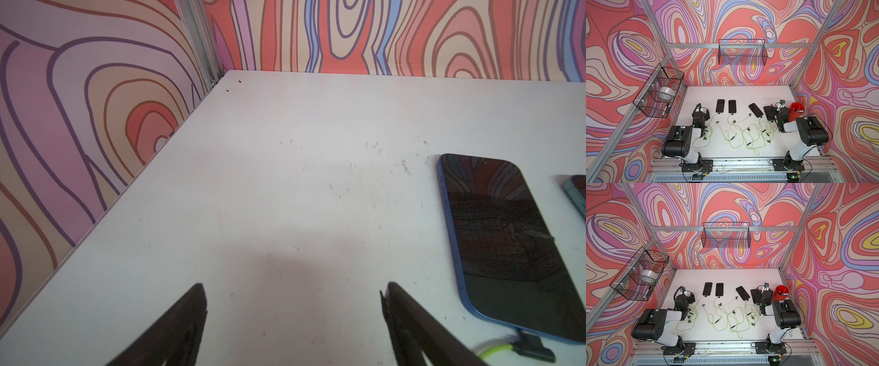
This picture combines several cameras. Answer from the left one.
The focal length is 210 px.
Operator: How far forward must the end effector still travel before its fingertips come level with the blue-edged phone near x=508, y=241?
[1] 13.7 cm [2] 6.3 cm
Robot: 2
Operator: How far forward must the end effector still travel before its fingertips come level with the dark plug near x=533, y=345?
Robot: 0.7 cm
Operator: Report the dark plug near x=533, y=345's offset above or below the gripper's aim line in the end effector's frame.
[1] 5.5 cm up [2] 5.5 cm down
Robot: 2
